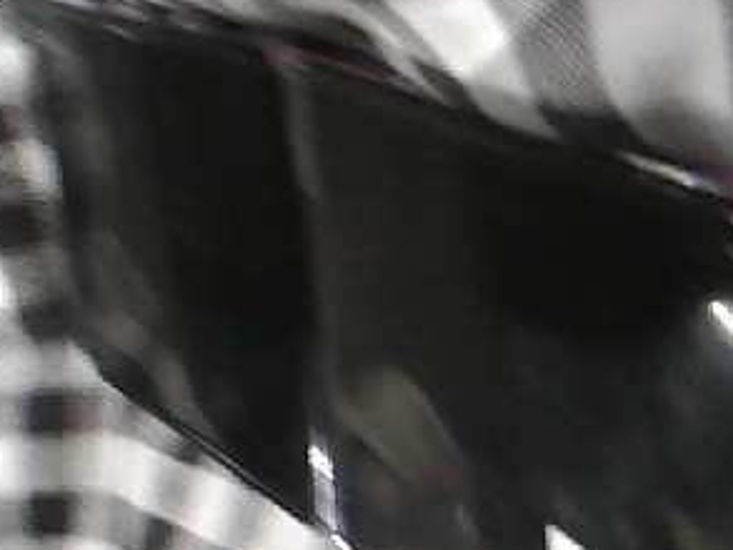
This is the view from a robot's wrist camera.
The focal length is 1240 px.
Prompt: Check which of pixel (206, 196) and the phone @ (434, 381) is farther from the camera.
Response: Pixel (206, 196)

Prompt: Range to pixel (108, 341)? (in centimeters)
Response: 23.0 centimeters

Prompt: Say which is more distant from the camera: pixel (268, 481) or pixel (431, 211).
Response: Pixel (268, 481)

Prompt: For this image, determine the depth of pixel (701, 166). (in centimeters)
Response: 9.4 centimeters

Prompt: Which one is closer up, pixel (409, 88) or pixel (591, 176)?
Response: Pixel (591, 176)

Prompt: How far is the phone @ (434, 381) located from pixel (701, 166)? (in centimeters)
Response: 5.0 centimeters

